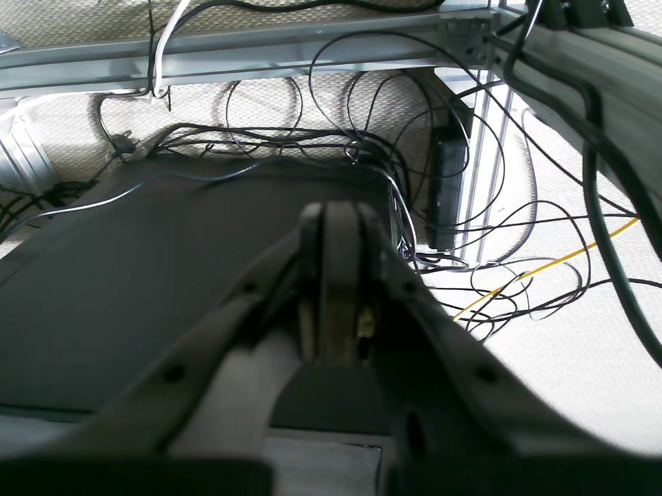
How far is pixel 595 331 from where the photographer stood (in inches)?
28.38

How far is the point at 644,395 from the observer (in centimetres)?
78.5

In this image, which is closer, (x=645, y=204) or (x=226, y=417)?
(x=226, y=417)

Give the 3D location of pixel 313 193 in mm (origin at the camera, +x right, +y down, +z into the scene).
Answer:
(-26, -81, 565)

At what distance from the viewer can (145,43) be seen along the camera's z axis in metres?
0.557

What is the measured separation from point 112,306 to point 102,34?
0.463 metres

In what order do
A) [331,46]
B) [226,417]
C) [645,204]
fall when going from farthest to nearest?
[331,46] → [645,204] → [226,417]

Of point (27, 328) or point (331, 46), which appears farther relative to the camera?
point (331, 46)

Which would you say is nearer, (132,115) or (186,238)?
(186,238)

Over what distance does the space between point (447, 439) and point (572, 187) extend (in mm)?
635

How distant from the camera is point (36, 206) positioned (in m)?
0.741

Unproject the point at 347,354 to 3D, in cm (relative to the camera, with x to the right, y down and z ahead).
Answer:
(0.4, 2.9, 10.1)

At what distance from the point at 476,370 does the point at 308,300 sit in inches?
1.76

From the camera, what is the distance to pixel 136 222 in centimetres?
51.1

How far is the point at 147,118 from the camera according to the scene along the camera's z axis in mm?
672

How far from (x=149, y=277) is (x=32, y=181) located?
1.670 ft

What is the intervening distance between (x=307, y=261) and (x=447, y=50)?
48.1cm

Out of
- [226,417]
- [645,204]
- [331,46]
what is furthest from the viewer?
[331,46]

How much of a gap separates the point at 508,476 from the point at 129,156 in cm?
80.2

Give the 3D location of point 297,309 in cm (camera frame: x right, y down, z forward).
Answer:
(-0.8, 1.6, 9.5)

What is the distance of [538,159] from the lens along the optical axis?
563 millimetres

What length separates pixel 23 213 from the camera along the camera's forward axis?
2.450ft

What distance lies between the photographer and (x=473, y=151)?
0.562 meters
